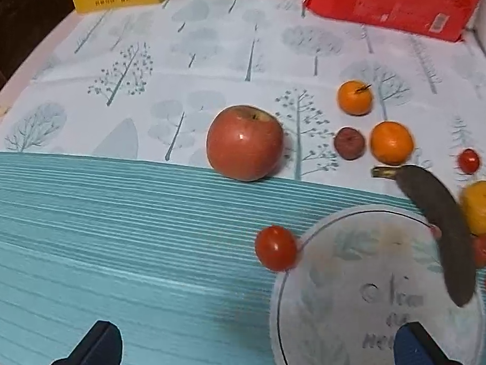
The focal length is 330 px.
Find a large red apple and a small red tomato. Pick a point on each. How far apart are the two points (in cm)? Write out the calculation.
Large red apple: at (245, 138), depth ≈ 25.6 cm
Small red tomato: at (275, 242), depth ≈ 24.7 cm
Offset across the image ≈ 8.6 cm
Depth offset = 25.6 - 24.7 = 0.9 cm
Total distance = sqrt(offset across the image^2 + depth offset^2) = sqrt(8.6^2 + 0.9^2) = 8.6 cm
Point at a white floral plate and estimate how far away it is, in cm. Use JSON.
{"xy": [367, 274], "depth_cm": 26.5}
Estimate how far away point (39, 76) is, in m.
0.38
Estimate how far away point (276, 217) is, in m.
0.28
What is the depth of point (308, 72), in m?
0.37
